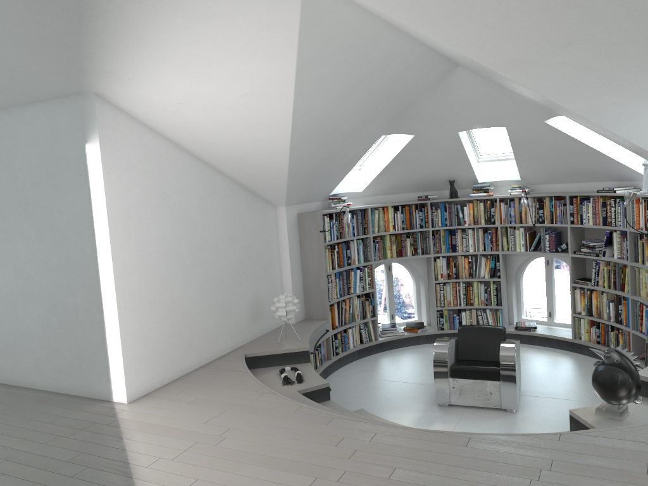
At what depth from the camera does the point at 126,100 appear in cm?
462

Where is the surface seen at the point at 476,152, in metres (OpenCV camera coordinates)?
(2.13, -1.02, 7.81)

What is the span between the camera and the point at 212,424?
4221 mm

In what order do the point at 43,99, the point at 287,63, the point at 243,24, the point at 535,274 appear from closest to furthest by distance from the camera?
the point at 243,24, the point at 287,63, the point at 43,99, the point at 535,274

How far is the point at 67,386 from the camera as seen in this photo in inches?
201

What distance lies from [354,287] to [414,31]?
4.41 m

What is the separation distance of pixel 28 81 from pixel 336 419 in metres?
3.60

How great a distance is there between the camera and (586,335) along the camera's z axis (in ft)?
23.2

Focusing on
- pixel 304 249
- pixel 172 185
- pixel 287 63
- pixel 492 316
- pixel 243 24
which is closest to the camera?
pixel 243 24

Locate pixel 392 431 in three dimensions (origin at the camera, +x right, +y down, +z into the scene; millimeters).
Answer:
(470, 1420, 3873)

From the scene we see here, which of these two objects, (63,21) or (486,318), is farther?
(486,318)

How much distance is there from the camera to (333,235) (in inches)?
286

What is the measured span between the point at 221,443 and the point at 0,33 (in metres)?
3.21

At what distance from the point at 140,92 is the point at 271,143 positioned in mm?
1230

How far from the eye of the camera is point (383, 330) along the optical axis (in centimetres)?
804

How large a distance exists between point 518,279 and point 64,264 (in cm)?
605

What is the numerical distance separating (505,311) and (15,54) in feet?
21.6

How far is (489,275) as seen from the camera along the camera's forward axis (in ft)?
25.9

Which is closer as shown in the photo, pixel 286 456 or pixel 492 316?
pixel 286 456

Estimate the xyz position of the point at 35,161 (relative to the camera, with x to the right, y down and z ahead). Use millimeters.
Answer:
(-2547, -575, 4956)

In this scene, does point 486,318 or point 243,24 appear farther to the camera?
point 486,318

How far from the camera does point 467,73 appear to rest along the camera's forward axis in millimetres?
6039

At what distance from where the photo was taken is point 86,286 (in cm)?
483
